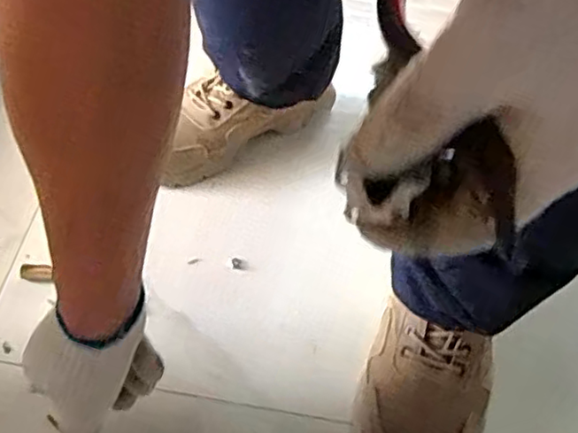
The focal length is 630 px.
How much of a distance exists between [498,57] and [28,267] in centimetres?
52.3

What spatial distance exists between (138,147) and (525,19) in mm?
189

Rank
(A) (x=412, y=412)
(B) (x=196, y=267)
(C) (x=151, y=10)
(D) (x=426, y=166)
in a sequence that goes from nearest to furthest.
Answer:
1. (D) (x=426, y=166)
2. (C) (x=151, y=10)
3. (A) (x=412, y=412)
4. (B) (x=196, y=267)

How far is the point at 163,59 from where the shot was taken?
30.0cm

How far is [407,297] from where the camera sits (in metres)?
0.545

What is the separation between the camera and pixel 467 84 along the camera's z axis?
0.724 ft

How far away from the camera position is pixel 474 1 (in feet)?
0.722

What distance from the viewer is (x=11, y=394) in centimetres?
53.7

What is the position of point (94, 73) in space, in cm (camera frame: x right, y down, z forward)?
(-9.1, -6.7, 28.7)

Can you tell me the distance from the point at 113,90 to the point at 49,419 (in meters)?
0.347

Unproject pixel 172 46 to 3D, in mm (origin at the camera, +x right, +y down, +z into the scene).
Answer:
(-56, -81, 300)

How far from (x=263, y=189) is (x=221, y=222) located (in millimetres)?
63

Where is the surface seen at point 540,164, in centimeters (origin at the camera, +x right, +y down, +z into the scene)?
(8.6, -1.8, 22.5)

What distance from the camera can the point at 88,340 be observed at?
1.213 ft

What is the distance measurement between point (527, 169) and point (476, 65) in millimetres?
40

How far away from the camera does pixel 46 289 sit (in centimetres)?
59.9

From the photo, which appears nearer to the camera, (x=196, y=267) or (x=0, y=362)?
(x=0, y=362)

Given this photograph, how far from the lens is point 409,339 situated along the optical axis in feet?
1.784

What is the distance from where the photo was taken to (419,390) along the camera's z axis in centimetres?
53.0

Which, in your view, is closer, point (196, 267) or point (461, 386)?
point (461, 386)

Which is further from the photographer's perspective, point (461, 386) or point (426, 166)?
point (461, 386)

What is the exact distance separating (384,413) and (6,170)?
0.486m

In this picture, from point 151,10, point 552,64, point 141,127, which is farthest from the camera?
point 141,127
